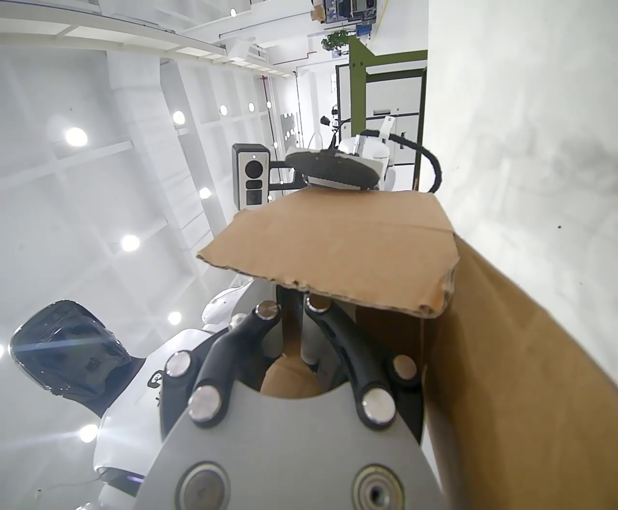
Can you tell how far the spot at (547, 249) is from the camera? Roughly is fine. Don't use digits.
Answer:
Nineteen centimetres
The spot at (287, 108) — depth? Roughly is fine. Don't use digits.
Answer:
Six hundred fifteen centimetres
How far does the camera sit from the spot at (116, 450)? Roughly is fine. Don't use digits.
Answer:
Thirty-two centimetres
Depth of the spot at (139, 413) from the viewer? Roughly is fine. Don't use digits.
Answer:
Thirty-four centimetres
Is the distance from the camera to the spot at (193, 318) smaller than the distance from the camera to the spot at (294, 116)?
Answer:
Yes
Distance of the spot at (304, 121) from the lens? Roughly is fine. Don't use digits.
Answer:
Six hundred centimetres
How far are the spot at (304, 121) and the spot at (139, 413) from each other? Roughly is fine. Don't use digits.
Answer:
Six hundred sixty-six centimetres
